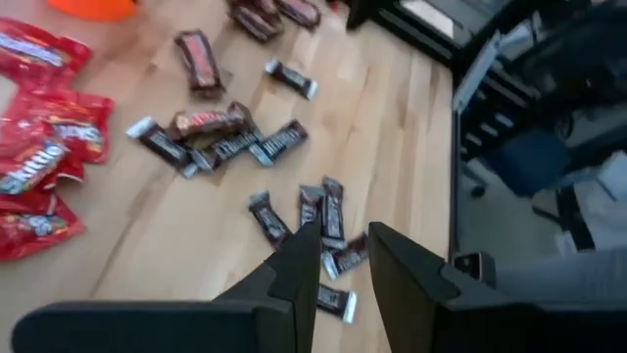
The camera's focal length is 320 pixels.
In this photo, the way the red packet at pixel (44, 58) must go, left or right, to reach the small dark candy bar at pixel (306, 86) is right.
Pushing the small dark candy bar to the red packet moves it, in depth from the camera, closer
